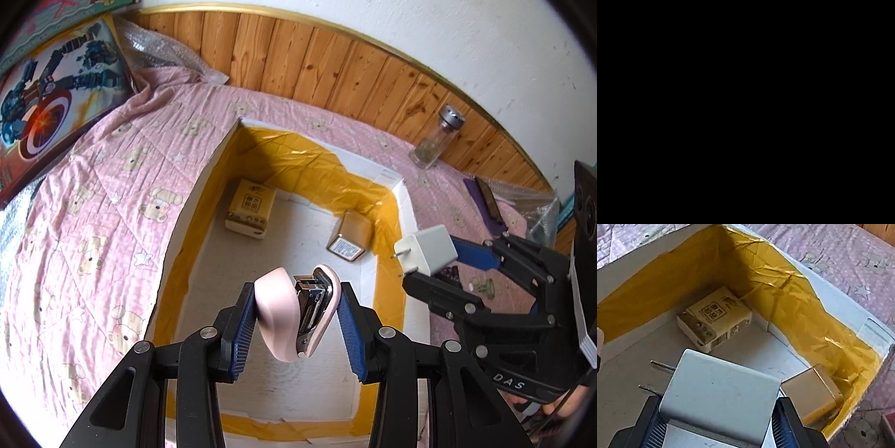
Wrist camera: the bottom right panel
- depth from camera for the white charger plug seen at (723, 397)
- 4.3 in
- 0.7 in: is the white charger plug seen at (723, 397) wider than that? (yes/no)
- yes
